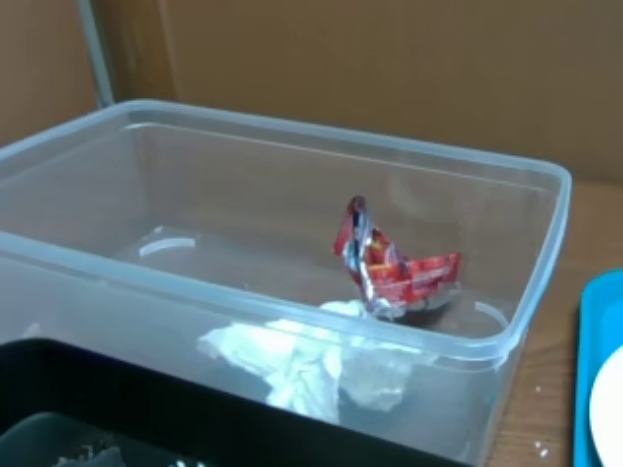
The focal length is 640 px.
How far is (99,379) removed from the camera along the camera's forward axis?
32.5 centimetres

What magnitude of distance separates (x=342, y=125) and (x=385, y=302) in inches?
15.33

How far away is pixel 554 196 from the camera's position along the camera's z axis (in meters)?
0.343

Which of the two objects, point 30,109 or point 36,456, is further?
point 30,109

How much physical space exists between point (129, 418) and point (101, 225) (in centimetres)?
18.1

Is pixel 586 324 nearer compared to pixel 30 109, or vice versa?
pixel 586 324

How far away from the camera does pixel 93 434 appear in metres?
0.337

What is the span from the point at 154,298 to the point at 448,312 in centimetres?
19.0

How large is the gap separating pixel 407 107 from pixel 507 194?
10.93 inches

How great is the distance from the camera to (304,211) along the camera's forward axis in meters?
0.452

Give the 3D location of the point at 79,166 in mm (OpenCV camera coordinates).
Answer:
(-145, -43, 448)

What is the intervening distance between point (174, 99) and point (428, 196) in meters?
0.447

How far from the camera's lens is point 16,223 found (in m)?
0.414

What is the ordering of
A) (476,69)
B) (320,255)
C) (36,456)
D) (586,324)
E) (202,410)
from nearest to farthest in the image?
1. (202,410)
2. (36,456)
3. (586,324)
4. (320,255)
5. (476,69)

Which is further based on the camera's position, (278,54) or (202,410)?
(278,54)

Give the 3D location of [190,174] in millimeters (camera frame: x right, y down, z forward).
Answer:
(-83, -42, 482)

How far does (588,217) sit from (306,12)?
33.5 cm

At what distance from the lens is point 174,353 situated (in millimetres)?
314

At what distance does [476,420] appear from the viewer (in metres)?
0.255

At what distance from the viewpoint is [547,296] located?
414 mm

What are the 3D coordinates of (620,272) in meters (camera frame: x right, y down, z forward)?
(0.207, 0.026, 0.402)

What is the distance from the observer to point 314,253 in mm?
461

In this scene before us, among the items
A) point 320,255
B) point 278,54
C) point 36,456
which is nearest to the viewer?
point 36,456
